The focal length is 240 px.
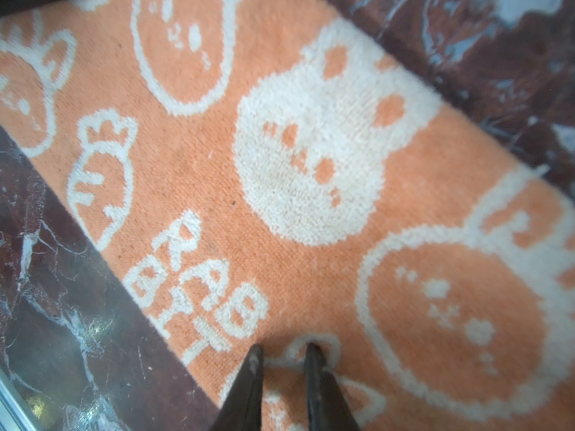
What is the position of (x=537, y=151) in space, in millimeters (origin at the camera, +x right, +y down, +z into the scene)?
(71, -17, 71)

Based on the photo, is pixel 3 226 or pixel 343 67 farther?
pixel 3 226

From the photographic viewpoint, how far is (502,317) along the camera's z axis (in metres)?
0.070

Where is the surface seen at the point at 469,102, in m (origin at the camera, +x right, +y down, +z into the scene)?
(0.054, -0.032, 0.074)

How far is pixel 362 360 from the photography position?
8.2 cm

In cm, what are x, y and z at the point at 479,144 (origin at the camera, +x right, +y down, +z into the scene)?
(5.5, -1.9, 7.1)

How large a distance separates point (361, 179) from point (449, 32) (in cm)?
4.8

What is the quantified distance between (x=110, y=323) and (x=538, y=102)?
206 millimetres

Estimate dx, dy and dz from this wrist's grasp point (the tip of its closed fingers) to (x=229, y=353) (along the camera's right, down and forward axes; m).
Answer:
(-0.020, 0.002, 0.005)

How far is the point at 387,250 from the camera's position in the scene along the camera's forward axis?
76 mm

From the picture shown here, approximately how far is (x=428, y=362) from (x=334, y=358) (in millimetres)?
29

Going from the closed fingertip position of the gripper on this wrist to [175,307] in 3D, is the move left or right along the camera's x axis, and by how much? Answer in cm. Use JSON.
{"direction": "left", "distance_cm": 4.6}

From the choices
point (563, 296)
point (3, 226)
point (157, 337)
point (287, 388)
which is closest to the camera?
point (563, 296)

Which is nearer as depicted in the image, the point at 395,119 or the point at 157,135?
the point at 395,119

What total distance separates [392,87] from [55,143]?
15.4cm

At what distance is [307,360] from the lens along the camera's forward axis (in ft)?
0.282

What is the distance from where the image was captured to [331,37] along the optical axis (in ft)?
0.249

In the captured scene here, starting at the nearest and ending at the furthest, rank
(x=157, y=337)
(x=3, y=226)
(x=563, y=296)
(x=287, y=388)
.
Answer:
1. (x=563, y=296)
2. (x=287, y=388)
3. (x=157, y=337)
4. (x=3, y=226)

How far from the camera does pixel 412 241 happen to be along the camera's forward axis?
75mm

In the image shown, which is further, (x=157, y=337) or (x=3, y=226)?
(x=3, y=226)

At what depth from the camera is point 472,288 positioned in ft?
0.234

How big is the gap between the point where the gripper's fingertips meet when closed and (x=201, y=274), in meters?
0.043

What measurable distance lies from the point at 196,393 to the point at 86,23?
169mm

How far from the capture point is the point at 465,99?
75 mm

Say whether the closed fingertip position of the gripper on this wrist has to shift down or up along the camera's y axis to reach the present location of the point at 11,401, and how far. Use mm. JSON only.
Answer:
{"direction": "down", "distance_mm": 92}

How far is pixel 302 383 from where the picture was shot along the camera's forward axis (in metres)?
0.091

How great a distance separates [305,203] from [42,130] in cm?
14.2
